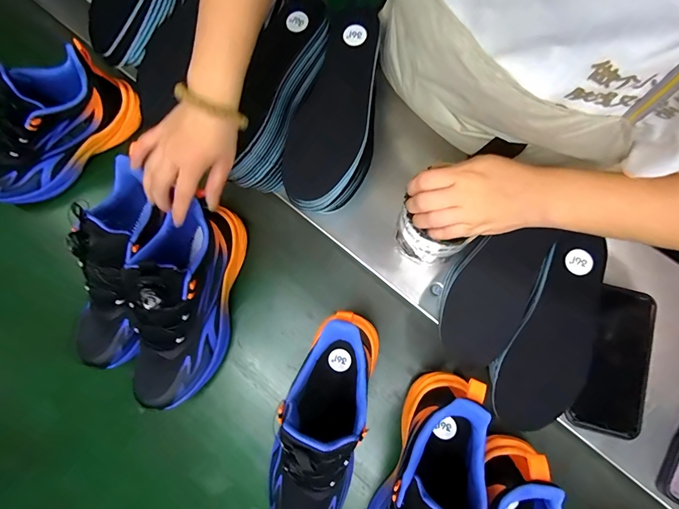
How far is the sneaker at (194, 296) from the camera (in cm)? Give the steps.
Edges: (203, 209), (166, 409)
Actual size across the line of sight ≈ 23.5 cm
Size in the image = √((203 - 166)² + (409 - 209)²) = 203 px
Focal length ≈ 360 px
Depth = focal length · actual size / size in the image = 360 · 23.5 / 203 = 41.7 cm
